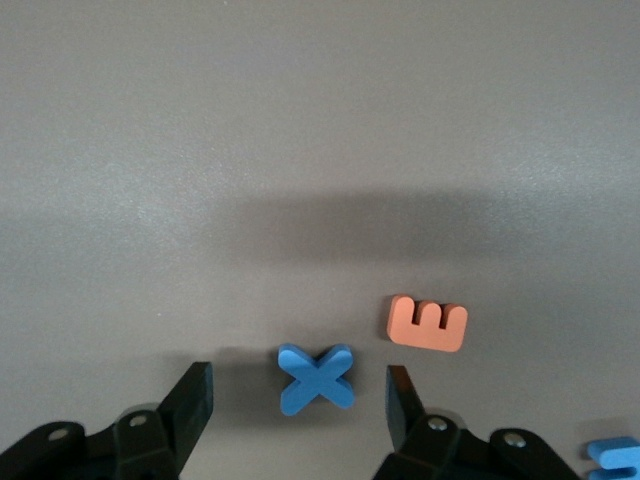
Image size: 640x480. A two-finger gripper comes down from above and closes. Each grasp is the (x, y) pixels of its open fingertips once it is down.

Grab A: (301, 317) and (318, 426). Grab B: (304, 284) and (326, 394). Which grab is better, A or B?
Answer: A

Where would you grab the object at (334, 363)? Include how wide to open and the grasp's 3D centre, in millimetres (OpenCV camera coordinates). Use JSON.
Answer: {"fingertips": [[255, 377], [375, 373]], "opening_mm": 53, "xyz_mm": [-3, 58, 170]}

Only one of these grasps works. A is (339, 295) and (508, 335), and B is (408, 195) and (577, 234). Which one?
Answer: A

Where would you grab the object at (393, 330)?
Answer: [[416, 367], [430, 273]]

